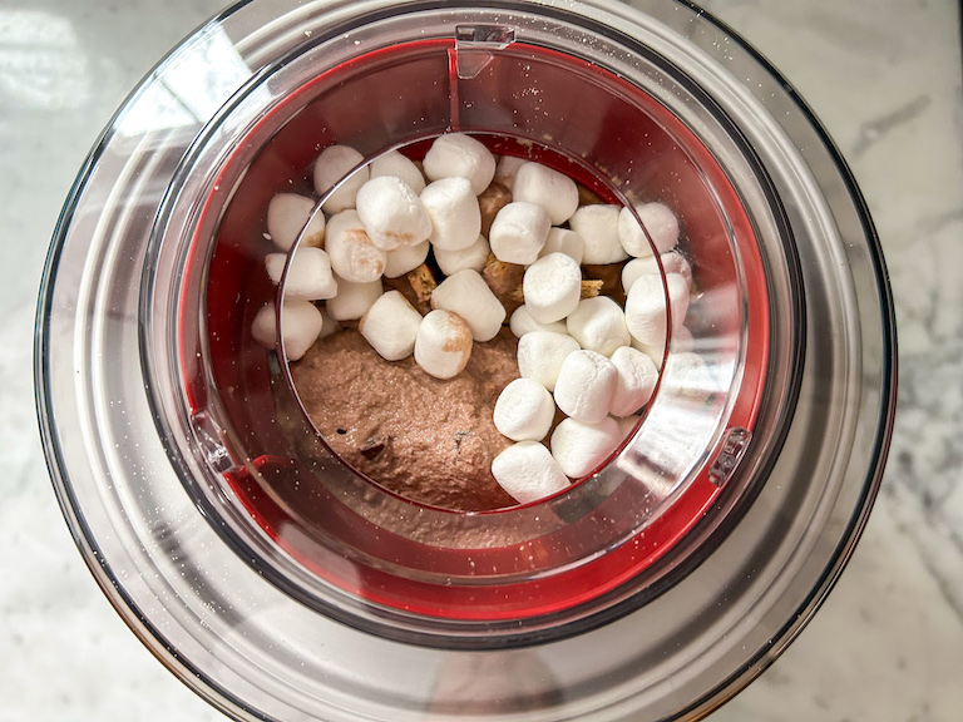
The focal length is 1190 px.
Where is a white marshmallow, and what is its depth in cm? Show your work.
Pixel: (393, 213)
Edges: (365, 183), (418, 243)
Apparent span = sqrt((418 - 365)^2 + (243 - 183)^2) = 80 px
Physical span ≈ 1.4 cm
Distance = focal length * physical span / apparent span = 1190 * 1.4 / 80 = 20.8 cm
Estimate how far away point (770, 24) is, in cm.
23.7
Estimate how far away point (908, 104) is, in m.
0.24
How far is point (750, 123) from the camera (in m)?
0.20
